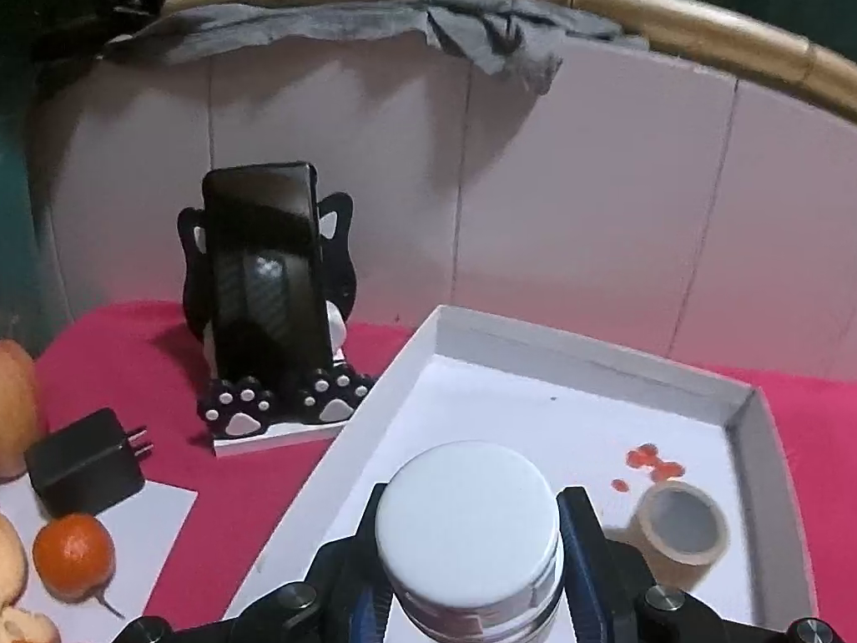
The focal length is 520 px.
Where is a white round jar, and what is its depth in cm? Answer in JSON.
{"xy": [466, 517], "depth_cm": 8.2}
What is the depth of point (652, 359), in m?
0.35
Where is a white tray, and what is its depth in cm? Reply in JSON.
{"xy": [573, 403], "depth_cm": 36.1}
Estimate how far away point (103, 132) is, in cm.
30.2
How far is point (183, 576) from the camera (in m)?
0.21
